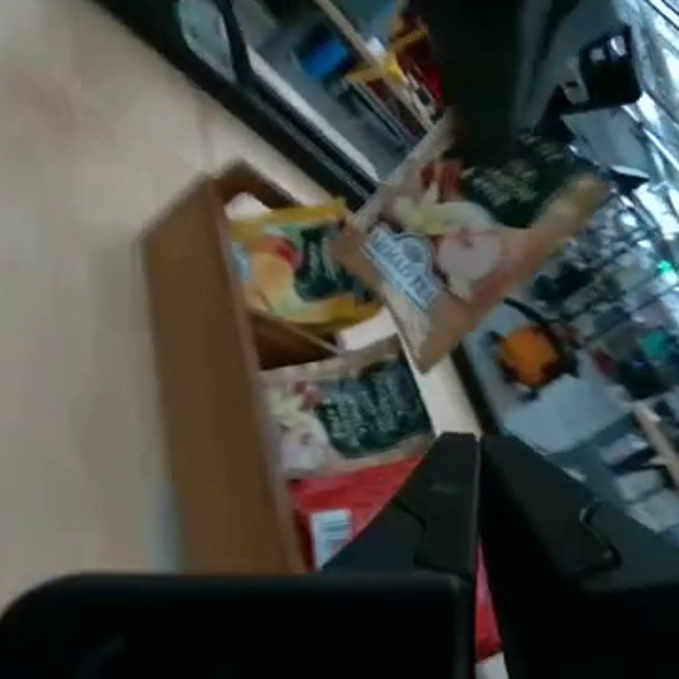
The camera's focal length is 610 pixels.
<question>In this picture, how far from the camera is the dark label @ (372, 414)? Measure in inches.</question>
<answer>10.6</answer>
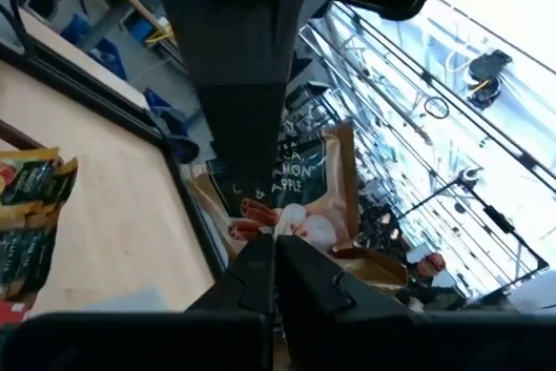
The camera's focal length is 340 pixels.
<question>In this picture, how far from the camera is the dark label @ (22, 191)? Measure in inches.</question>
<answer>9.4</answer>
